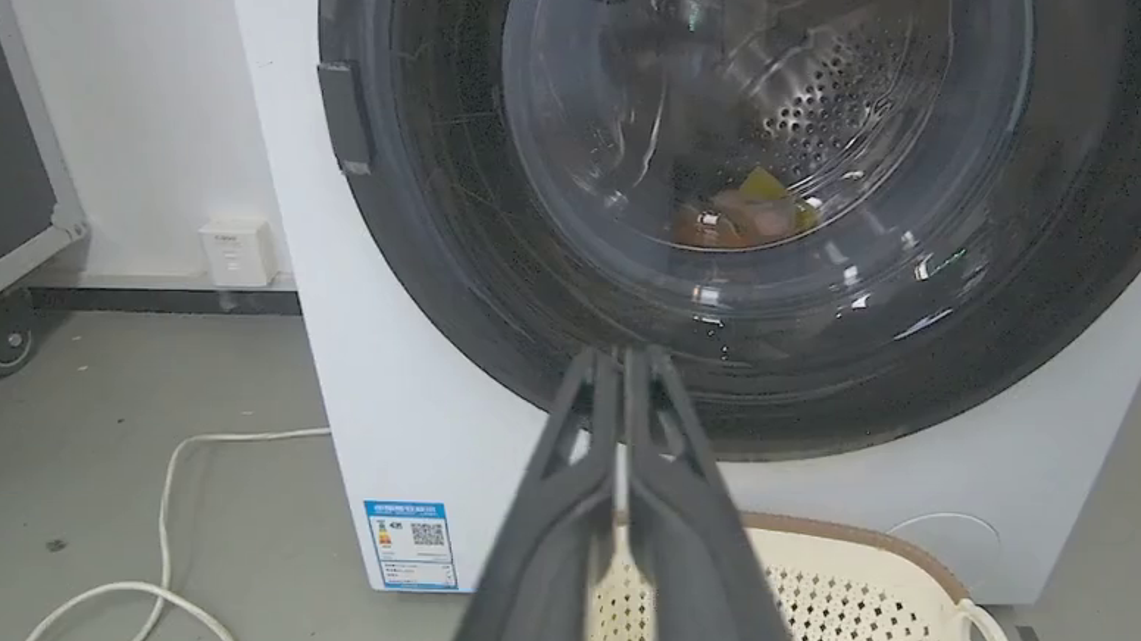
the blue sticker at <409, 530> or the white washing machine at <756, 88> nearer to camera -> the white washing machine
Grasp planning: width of the blue sticker at <409, 530>? -> 7 centimeters
